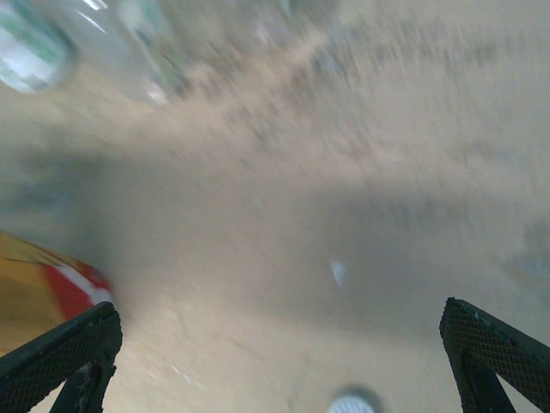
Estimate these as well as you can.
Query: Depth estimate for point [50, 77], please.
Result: Roughly 30.9 cm from the viewpoint.
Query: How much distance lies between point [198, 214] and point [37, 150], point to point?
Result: ~16.9 cm
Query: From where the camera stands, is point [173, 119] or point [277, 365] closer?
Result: Point [277, 365], by the look of it.
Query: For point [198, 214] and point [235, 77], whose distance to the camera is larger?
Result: Probably point [235, 77].
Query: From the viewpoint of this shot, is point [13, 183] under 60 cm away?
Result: yes
